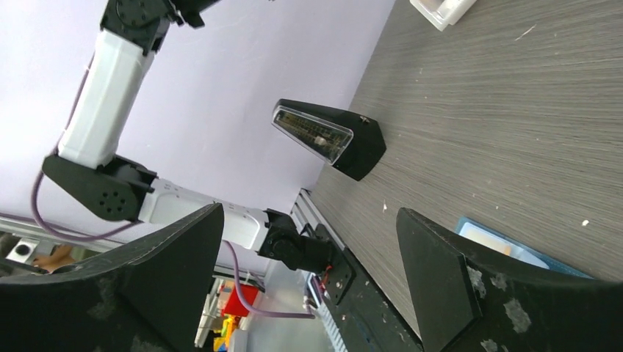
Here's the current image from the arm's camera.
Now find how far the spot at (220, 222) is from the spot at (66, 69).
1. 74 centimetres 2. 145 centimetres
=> 1
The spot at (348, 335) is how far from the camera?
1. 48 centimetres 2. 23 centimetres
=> 1
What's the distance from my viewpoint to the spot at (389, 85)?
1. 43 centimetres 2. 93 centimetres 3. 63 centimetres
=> 3
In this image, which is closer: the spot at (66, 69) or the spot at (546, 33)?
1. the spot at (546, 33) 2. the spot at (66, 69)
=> 1
